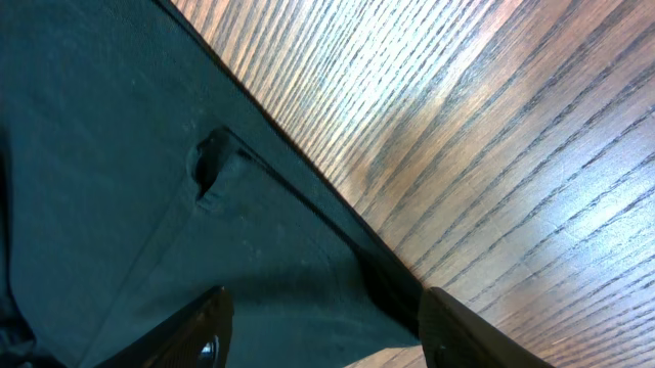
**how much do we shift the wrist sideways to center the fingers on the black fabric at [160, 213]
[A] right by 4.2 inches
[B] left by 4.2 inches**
[B] left by 4.2 inches

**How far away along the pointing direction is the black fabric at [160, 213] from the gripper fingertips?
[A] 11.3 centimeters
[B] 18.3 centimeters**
[A] 11.3 centimeters

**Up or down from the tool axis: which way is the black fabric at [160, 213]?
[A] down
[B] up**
[A] down

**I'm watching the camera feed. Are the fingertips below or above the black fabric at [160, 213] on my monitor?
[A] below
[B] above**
[A] below

